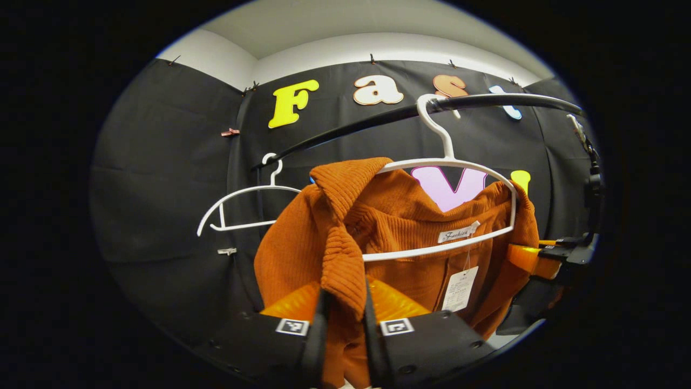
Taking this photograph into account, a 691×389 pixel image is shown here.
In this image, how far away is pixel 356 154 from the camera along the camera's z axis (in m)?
0.72

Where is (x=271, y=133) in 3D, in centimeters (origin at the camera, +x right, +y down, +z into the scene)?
(-39.1, -38.1, 80.7)

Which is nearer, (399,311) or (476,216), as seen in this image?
(399,311)

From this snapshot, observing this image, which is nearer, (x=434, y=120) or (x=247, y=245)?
(x=434, y=120)

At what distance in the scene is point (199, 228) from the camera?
0.24 meters

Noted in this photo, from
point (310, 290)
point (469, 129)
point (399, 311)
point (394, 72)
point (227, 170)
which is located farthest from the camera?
point (227, 170)

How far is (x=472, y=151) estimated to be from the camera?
0.55 metres

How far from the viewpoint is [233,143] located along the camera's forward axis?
846 mm

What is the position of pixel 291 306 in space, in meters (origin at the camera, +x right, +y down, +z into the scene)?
(-0.032, 0.076, 0.081)

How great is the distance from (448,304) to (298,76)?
130.8 centimetres

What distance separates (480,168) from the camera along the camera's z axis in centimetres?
15.7

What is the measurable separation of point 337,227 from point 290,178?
0.73m

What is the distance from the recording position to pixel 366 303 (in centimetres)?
8.5

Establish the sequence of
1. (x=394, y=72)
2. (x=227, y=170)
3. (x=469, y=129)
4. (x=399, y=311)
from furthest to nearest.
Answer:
1. (x=227, y=170)
2. (x=394, y=72)
3. (x=469, y=129)
4. (x=399, y=311)

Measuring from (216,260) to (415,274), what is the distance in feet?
3.19

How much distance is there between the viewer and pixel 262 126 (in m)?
0.82

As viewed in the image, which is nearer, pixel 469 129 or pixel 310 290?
pixel 310 290

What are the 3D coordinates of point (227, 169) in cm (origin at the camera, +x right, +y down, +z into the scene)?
(-68.4, -17.2, 82.1)

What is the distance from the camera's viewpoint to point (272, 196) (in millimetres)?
797

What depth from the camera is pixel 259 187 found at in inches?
14.95

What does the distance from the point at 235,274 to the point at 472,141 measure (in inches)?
56.21

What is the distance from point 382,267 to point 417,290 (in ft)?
0.22

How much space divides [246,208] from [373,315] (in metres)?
0.94
